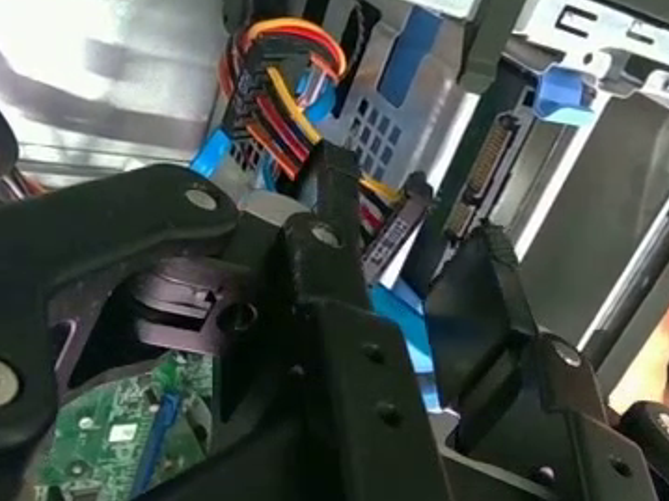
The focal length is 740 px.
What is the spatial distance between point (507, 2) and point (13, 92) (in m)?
0.206

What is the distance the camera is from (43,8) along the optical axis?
272mm

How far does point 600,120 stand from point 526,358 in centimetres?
17.1

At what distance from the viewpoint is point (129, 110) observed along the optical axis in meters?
0.310

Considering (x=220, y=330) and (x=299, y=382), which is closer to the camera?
(x=299, y=382)

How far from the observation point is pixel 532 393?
0.113 meters

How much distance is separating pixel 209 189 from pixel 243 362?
1.06 inches

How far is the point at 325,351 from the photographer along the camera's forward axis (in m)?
0.087

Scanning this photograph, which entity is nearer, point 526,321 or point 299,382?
point 299,382

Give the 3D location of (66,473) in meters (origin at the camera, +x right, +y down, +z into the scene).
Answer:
(-0.141, 0.117, 0.387)

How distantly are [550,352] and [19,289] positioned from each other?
0.270 feet

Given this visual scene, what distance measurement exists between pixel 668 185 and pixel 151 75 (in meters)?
0.201

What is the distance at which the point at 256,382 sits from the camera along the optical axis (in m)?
0.105

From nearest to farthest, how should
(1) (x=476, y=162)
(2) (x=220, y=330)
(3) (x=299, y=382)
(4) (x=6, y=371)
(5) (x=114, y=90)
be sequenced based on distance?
(4) (x=6, y=371) < (3) (x=299, y=382) < (2) (x=220, y=330) < (1) (x=476, y=162) < (5) (x=114, y=90)

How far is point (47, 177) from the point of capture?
310mm

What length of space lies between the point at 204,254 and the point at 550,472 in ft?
0.187

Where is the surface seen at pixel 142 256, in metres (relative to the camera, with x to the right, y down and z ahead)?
(-0.024, 0.001, 0.095)

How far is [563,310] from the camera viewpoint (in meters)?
0.263

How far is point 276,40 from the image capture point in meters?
0.201

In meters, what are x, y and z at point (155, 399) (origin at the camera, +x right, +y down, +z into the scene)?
(-0.092, 0.077, 0.383)

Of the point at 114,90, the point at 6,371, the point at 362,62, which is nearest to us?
the point at 6,371

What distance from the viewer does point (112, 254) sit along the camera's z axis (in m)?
0.090
